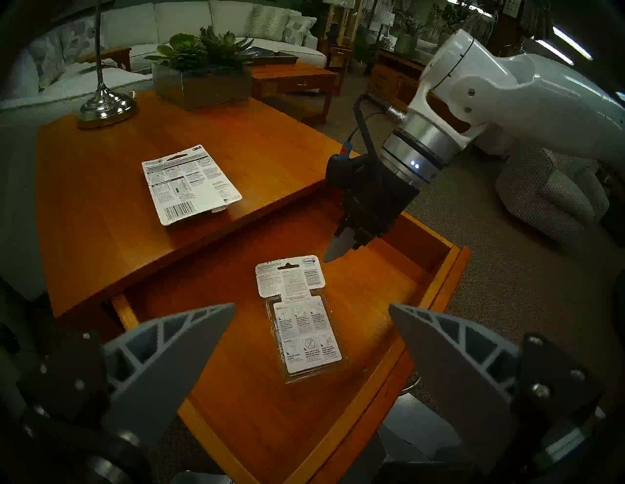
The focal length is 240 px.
- Looking at this photo, what's the depth of the point at (285,452), in millimetres? Reply in plain English.
- The point at (285,452) has a depth from the camera of 228 mm.
- What is the distance between the camera and the point at (94,105), in millimetres? Reply in plain English.
- The camera depth at the point at (94,105) is 398 mm.
- Guess how far the point at (358,53) is from the lens. In millimetres, please. Reply in plain English.
- The point at (358,53) has a depth from the camera of 3869 mm.
- Which has more distance from the camera: the point at (205,433) or the point at (302,18)? Reply in plain English.
- Looking at the point at (302,18) and the point at (205,433), the one further back is the point at (302,18).
